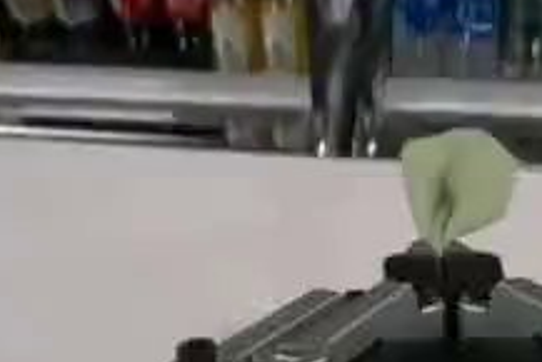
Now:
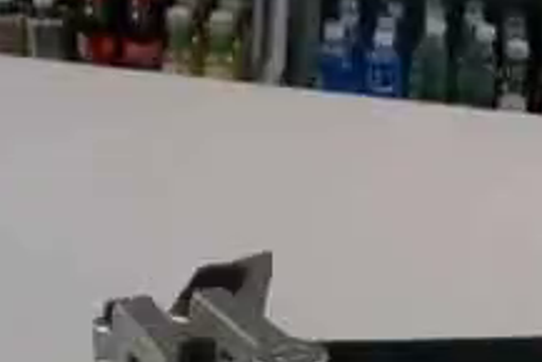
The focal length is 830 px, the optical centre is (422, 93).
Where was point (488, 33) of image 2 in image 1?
out of view
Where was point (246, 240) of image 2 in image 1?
out of view
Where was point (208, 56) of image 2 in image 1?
out of view
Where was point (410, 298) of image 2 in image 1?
out of view
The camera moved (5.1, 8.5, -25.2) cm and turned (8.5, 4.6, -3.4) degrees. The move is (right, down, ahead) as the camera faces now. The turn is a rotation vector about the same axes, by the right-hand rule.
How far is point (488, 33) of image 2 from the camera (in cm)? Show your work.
In image 1: out of view, so can't triangulate
Depth by eye ≈ 134.4 cm
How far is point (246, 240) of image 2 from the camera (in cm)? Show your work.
In image 1: out of view, so can't triangulate
Depth by eye ≈ 43.3 cm
